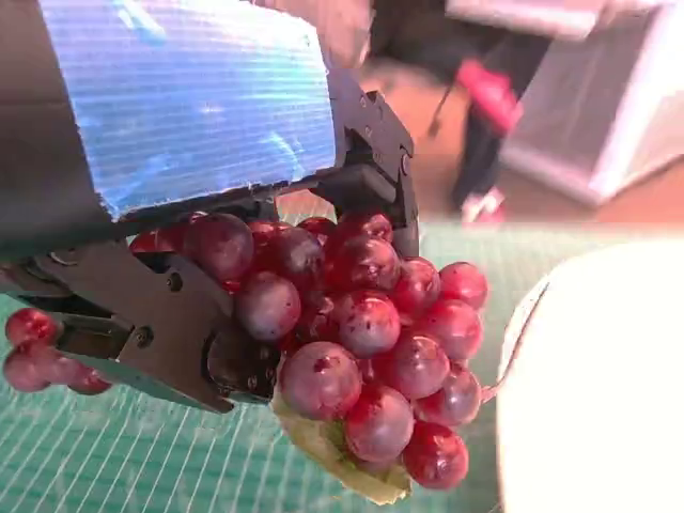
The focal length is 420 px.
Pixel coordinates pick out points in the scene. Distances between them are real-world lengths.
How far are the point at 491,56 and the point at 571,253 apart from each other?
1.32 metres

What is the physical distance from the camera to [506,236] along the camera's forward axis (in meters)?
0.31

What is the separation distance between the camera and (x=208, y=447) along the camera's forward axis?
192mm

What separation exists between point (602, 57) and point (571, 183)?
473 mm

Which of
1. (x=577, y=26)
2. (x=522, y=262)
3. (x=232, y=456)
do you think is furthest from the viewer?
(x=577, y=26)

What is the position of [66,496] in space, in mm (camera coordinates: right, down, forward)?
(-118, 102, 179)

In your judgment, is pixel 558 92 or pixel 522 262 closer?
pixel 522 262

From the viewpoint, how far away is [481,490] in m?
0.18

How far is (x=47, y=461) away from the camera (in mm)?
191

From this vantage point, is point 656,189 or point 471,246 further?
point 656,189

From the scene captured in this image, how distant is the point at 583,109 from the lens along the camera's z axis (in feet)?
5.21

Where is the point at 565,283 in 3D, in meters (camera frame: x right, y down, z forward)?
(0.106, 0.012, 0.196)

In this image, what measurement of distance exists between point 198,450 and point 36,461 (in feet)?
0.24

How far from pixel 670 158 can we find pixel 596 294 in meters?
1.97

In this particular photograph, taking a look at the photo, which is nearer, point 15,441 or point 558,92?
point 15,441

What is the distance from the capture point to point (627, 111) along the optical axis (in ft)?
4.73

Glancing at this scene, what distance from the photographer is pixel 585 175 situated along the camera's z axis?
165.9cm

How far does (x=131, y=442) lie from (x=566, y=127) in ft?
6.19

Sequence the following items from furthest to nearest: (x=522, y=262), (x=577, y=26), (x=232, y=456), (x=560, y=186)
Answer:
1. (x=560, y=186)
2. (x=577, y=26)
3. (x=522, y=262)
4. (x=232, y=456)

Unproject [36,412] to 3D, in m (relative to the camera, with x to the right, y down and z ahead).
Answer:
(-0.153, 0.077, 0.210)

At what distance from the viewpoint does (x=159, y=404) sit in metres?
0.21

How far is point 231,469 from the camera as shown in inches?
7.19

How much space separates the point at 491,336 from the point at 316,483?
128 millimetres
